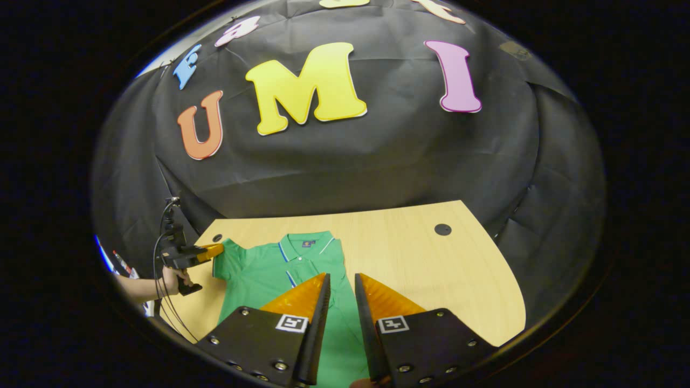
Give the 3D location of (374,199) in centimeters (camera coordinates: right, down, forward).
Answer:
(9.8, 0.3, 59.9)

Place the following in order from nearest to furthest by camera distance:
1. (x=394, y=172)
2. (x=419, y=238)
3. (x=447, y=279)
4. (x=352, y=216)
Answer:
(x=447, y=279) → (x=419, y=238) → (x=394, y=172) → (x=352, y=216)

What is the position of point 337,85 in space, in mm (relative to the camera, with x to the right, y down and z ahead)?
(-26, -369, 397)

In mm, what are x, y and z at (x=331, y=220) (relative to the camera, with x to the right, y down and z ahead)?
(-53, 85, 602)

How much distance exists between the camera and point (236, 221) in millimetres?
662

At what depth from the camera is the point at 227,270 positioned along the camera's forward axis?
391mm

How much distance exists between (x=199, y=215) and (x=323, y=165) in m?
0.787

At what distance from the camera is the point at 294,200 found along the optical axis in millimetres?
625

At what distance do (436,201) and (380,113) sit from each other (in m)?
0.407

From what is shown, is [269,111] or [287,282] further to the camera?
[269,111]

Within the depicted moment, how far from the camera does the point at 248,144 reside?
515 millimetres

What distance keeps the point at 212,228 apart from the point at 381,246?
0.751 m

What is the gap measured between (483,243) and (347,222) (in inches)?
17.59

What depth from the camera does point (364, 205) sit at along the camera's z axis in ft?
2.024

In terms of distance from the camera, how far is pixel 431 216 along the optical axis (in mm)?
530

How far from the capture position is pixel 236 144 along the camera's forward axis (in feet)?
1.683

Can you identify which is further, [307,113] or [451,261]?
[307,113]

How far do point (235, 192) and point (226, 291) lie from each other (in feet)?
1.471

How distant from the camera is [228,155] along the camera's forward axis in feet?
1.747

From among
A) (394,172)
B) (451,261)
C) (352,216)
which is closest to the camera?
(451,261)

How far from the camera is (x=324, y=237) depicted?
0.515 meters

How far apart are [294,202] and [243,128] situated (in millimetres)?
373
